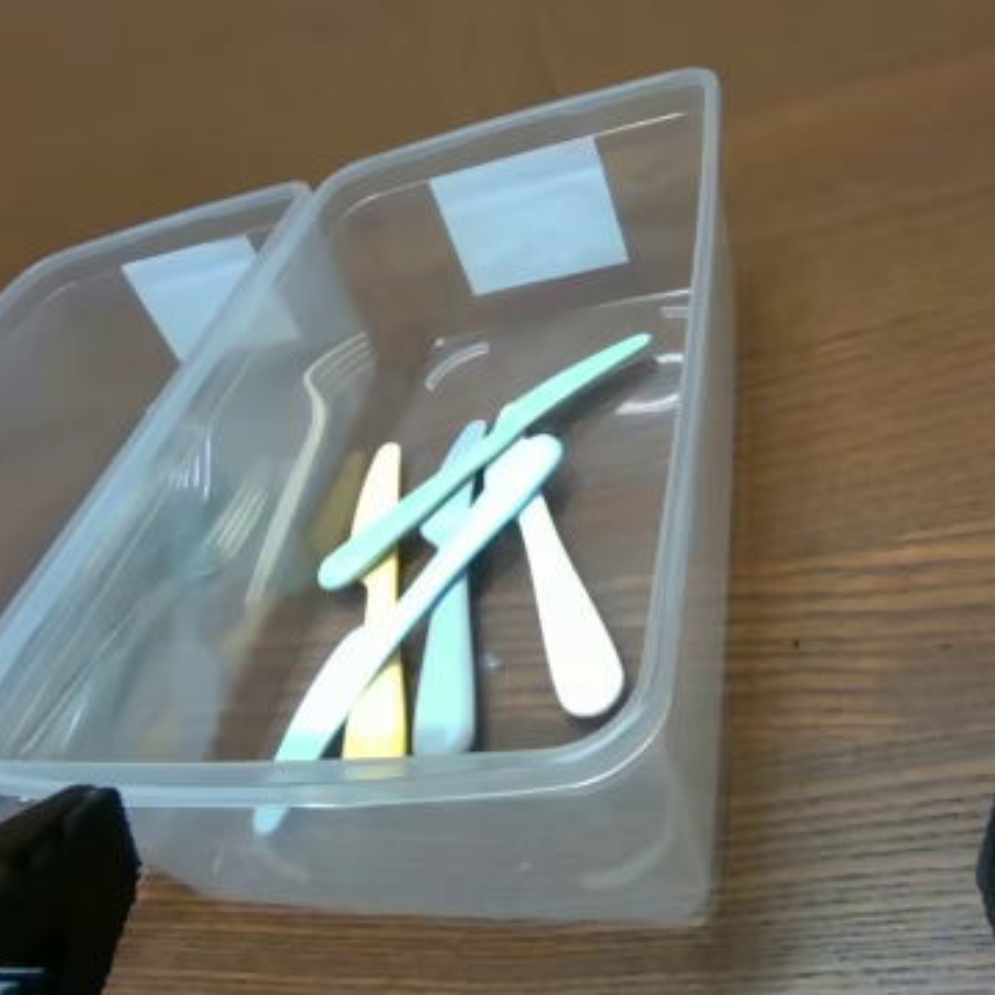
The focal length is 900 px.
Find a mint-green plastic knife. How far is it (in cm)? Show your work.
Pixel: (363, 551)
Edge pixels: (322, 581), (617, 344)
Size in pixels = sqrt((617 - 322)^2 + (581 - 344)^2) = 378 px
Physical size: about 16.1 cm
Distance from the camera = focal length * physical size / size in pixels = 900 * 16.1 / 378 = 38.3 cm
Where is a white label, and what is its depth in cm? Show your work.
Pixel: (529, 208)
Edge pixels: (453, 239), (608, 198)
Size in pixels = sqrt((608 - 453)^2 + (239 - 198)^2) = 160 px
Physical size: about 7.8 cm
Distance from the camera = focal length * physical size / size in pixels = 900 * 7.8 / 160 = 43.9 cm
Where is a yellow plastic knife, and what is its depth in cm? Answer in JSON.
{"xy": [380, 714], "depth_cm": 29.6}
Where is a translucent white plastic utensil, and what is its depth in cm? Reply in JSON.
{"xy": [529, 465], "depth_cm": 34.8}
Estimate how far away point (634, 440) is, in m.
0.367
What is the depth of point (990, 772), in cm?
22.7
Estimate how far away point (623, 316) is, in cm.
43.4
